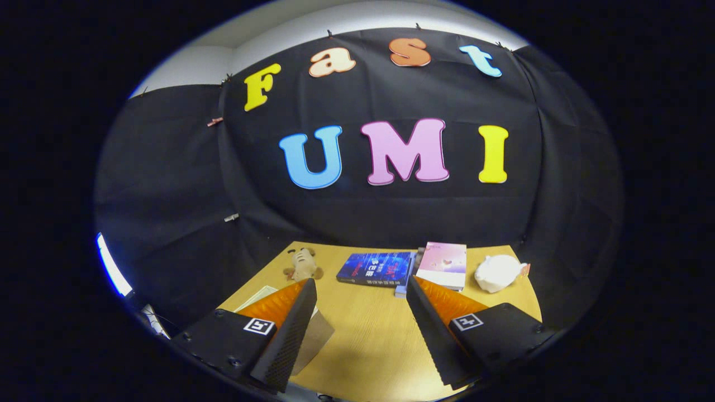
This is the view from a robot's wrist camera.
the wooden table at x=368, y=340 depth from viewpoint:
376 mm
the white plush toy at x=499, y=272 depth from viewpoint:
406 mm
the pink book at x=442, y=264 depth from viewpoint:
531 mm
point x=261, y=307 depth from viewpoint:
87 mm
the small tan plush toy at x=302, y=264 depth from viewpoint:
687 mm
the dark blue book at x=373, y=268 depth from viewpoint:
631 mm
